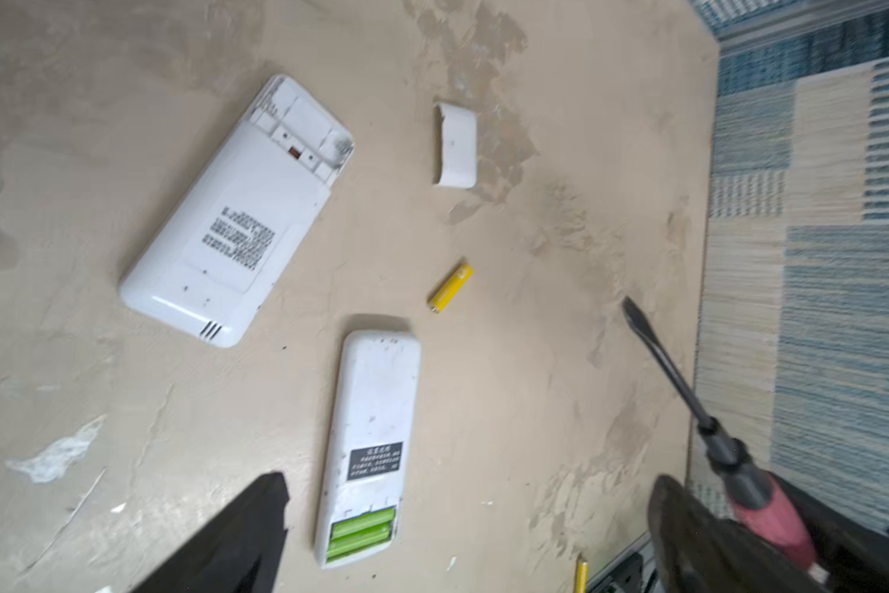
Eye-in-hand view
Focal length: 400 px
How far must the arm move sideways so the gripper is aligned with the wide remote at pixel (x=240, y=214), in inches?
left by 4

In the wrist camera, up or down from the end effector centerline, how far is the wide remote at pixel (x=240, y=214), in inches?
up by 1

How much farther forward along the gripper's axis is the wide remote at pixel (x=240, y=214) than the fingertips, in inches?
5

